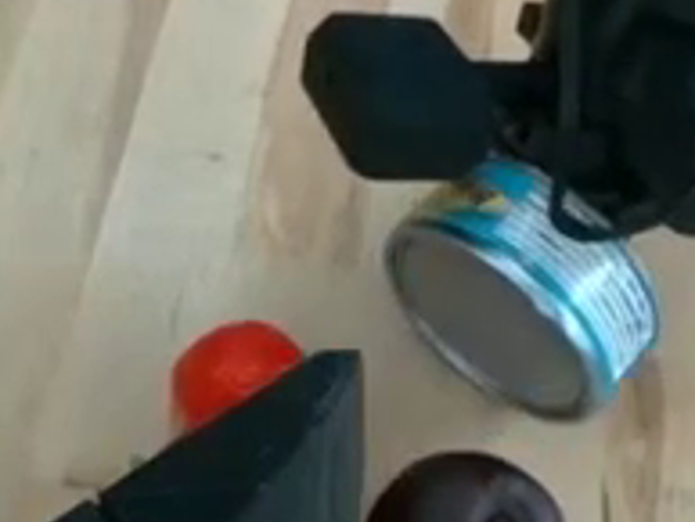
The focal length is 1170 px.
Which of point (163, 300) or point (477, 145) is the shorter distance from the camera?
point (477, 145)
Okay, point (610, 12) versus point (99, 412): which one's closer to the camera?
point (610, 12)
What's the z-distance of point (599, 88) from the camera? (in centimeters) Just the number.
31.8
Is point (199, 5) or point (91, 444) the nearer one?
point (91, 444)
